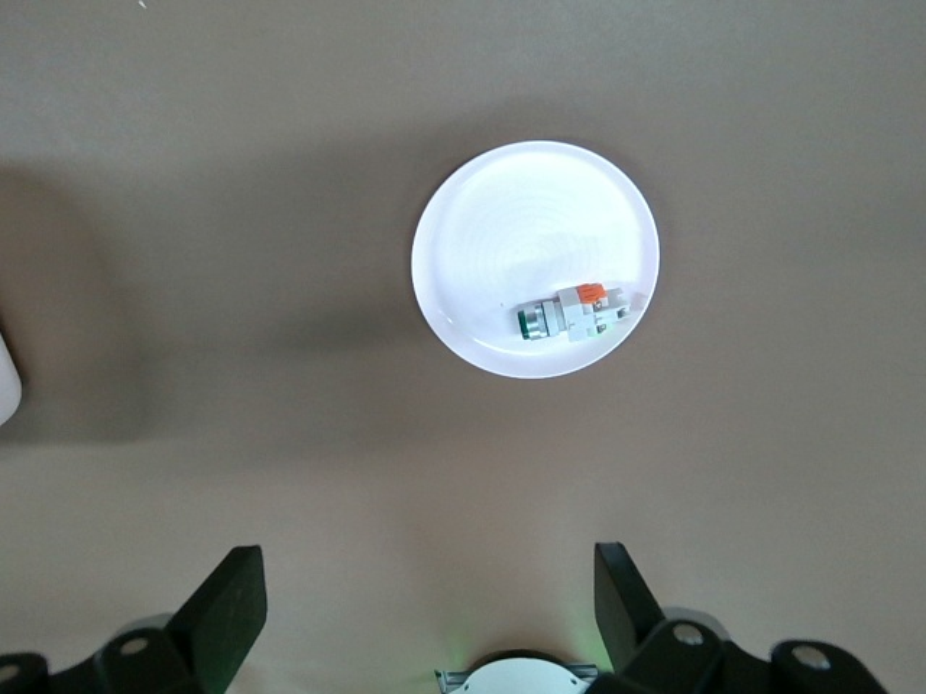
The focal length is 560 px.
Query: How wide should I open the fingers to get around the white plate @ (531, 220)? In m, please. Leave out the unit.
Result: 0.184
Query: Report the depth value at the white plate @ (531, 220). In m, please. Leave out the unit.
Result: 0.412
